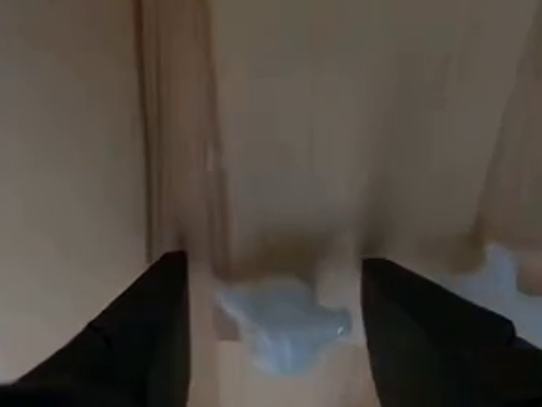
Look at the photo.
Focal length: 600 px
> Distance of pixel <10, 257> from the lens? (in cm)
10.7
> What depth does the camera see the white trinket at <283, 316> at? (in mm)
109
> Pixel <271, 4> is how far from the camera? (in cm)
7.7
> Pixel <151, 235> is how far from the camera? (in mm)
103
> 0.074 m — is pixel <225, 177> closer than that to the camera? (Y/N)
N
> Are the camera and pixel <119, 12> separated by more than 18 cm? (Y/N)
N
